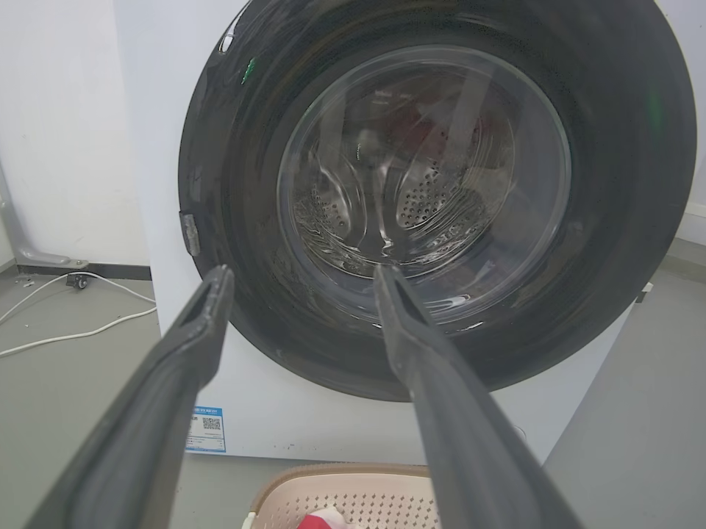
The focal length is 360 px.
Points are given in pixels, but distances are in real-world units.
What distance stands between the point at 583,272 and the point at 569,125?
0.511 feet

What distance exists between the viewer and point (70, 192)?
0.95 metres

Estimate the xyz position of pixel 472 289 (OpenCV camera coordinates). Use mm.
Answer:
(145, 31, 461)

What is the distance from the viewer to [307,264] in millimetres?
429

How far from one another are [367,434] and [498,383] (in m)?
0.23

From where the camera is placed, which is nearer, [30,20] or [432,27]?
[432,27]

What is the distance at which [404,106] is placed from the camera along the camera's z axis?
0.37m

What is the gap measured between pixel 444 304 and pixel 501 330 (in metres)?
0.07

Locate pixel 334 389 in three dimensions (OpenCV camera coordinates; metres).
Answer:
(-0.025, 0.160, 0.468)

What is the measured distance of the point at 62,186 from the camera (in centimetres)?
94.0

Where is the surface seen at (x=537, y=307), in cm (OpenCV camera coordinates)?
(20.7, 4.8, 43.0)

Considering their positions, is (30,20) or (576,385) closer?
(576,385)

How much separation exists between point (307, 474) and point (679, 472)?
2.248 ft

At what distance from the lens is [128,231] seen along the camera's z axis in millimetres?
1036

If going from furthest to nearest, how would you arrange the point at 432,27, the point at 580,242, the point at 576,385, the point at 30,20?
the point at 30,20, the point at 576,385, the point at 580,242, the point at 432,27

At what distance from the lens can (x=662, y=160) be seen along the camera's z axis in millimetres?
339

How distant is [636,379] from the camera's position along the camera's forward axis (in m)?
0.88

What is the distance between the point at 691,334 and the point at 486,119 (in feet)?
3.53

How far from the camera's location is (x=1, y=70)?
2.551 ft

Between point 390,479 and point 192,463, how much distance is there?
354 millimetres

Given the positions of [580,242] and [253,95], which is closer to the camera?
[253,95]

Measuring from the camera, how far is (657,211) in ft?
1.19

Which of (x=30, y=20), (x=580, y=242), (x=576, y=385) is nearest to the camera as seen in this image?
(x=580, y=242)
